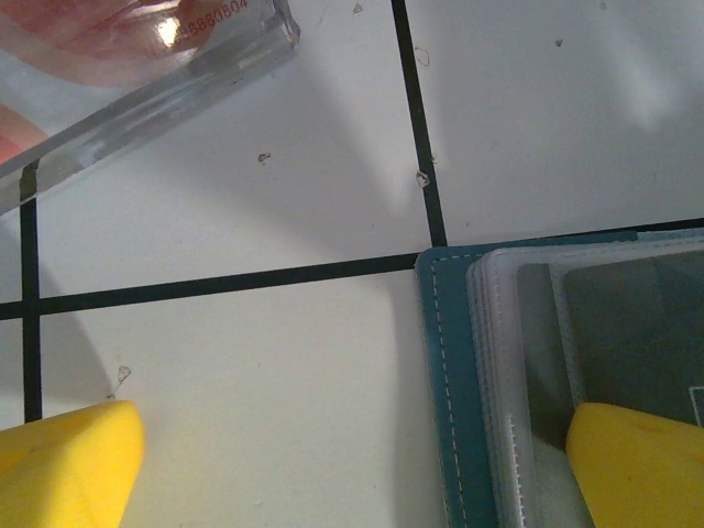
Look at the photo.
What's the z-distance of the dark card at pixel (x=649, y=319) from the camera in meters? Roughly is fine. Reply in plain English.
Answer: I'd estimate 0.10 m.
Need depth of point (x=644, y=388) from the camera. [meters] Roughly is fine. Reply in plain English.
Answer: The depth is 0.09 m.
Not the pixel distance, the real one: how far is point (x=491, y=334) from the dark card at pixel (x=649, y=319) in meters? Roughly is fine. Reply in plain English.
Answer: roughly 0.04 m
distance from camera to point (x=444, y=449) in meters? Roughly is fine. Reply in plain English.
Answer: I'd say 0.10 m.
